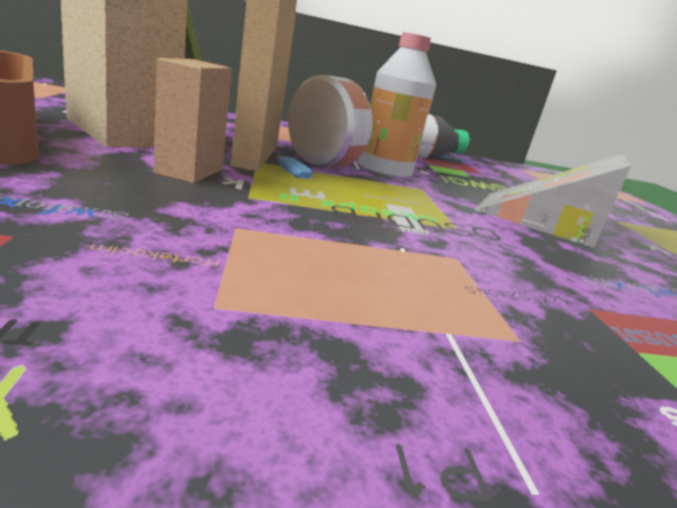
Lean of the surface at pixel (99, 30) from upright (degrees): 0
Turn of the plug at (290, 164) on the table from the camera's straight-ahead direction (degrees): 34
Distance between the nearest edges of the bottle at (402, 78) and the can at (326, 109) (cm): 3.8
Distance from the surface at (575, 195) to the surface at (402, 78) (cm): 19.4
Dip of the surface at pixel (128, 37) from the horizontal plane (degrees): 90
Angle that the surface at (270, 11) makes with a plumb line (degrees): 0
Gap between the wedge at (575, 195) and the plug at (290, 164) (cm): 15.2
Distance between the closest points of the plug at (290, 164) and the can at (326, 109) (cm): 1.5
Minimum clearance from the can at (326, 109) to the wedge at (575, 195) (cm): 11.7
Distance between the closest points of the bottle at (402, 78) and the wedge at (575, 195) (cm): 8.4
